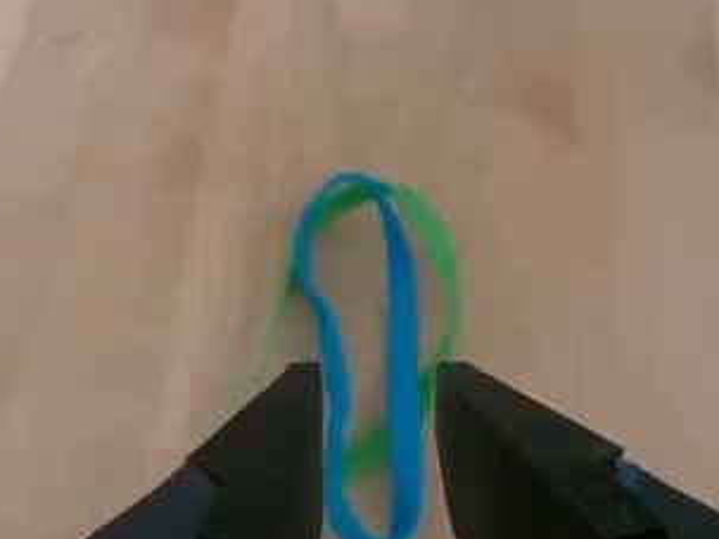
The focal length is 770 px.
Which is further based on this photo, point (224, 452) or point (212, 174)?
point (212, 174)

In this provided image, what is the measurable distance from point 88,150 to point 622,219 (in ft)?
0.431

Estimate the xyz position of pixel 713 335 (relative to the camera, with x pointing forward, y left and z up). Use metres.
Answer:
(0.193, -0.086, -0.016)

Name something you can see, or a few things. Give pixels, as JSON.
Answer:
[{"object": "blue band", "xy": [357, 350]}, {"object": "green band", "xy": [428, 269]}]

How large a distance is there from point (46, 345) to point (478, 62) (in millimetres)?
130

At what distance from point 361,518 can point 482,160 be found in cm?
9.2

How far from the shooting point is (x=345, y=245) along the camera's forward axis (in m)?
0.175

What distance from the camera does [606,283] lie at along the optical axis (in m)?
0.191

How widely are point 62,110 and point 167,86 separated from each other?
2.5 cm

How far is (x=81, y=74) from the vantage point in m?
0.174

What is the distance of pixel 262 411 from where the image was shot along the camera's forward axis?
0.087 meters

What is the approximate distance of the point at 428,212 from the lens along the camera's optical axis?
0.605 ft

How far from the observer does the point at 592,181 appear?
0.202 m

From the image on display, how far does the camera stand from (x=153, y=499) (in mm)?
66

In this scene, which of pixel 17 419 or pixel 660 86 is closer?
pixel 17 419

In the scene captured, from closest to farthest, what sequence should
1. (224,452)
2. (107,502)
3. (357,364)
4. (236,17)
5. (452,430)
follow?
1. (224,452)
2. (452,430)
3. (107,502)
4. (357,364)
5. (236,17)

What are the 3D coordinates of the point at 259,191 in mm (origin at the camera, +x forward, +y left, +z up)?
(175, 23, 18)

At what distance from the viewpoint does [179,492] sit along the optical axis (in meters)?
0.067
